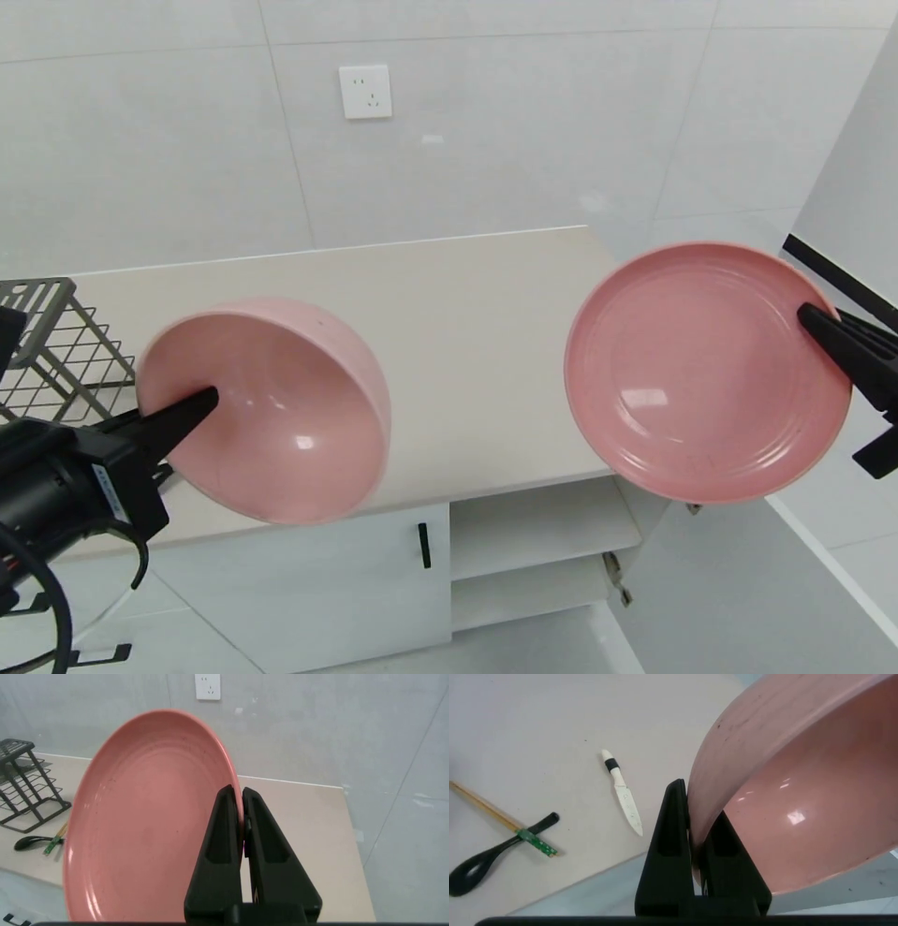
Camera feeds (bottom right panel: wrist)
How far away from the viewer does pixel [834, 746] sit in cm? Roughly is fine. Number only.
13
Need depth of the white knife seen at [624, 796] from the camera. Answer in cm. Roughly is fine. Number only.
41
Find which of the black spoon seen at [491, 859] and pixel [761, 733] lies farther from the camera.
black spoon seen at [491, 859]
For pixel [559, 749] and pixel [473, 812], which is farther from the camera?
pixel [559, 749]
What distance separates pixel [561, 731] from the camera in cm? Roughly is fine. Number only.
46
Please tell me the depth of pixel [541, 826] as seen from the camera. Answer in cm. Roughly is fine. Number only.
36
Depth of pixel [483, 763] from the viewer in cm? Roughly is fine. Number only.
39
